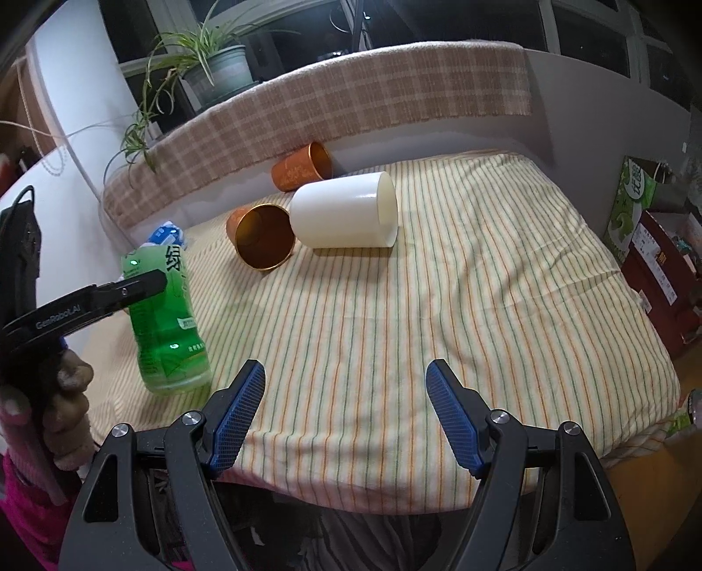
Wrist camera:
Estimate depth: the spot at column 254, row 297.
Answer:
about 28 centimeters
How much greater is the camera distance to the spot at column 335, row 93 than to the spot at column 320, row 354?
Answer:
about 12 centimeters
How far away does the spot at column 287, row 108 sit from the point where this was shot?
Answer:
about 35 centimeters
